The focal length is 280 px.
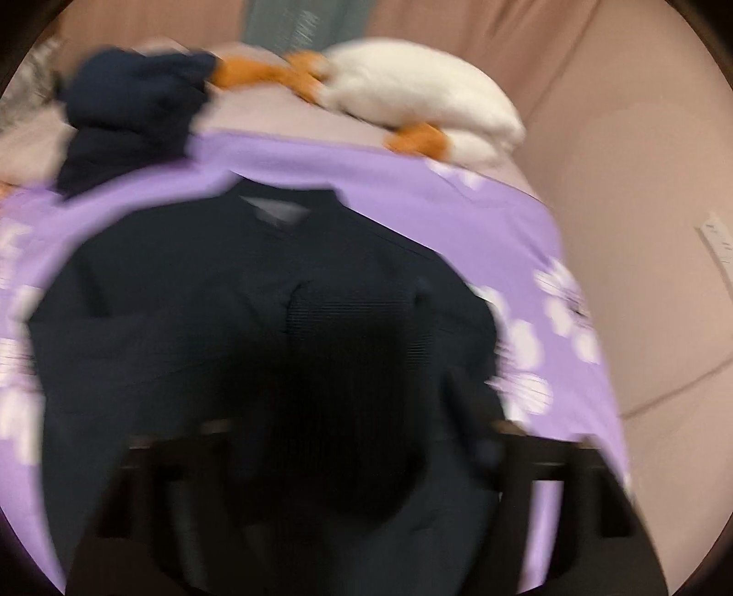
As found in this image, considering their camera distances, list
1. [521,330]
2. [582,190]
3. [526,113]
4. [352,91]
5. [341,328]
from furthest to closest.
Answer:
1. [526,113]
2. [582,190]
3. [352,91]
4. [521,330]
5. [341,328]

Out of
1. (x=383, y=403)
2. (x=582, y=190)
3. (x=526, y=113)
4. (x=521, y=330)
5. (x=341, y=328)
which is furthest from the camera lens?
(x=526, y=113)

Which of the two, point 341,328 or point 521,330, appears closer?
point 341,328

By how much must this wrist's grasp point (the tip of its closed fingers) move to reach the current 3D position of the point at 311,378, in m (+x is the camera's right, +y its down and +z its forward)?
(-0.053, 0.040, 0.124)

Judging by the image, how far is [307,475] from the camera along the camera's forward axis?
20.8 cm

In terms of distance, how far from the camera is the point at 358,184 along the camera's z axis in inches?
17.85

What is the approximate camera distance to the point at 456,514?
0.698 feet

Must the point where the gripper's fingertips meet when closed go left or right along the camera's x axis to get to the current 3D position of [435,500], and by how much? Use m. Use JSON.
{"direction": "right", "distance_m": 0.066}

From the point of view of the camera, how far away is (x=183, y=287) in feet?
0.838

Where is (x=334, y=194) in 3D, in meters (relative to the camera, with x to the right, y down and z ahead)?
(-0.049, -0.153, 0.387)

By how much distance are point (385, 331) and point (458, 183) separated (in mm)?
372

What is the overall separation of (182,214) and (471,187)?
51.7 centimetres

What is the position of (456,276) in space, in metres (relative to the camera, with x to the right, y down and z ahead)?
(0.123, -0.033, 0.381)

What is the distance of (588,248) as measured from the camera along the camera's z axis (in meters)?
0.797

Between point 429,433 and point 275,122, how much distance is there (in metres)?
0.517

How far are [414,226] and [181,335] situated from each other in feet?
1.230

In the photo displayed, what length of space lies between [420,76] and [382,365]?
534mm

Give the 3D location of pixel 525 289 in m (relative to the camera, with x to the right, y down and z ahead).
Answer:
(0.291, -0.019, 0.466)

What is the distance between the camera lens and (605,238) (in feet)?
2.364

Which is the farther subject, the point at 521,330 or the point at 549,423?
the point at 521,330

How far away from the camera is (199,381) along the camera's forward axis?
21.7 centimetres

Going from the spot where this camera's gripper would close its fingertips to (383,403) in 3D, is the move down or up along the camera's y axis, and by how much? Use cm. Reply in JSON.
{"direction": "down", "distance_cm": 6.1}

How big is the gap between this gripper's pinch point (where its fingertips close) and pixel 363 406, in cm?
13.2

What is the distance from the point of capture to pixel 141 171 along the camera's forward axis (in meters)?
0.306

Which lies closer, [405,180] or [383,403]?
[383,403]

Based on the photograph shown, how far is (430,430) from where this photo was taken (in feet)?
0.827

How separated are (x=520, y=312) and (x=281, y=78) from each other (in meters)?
0.780
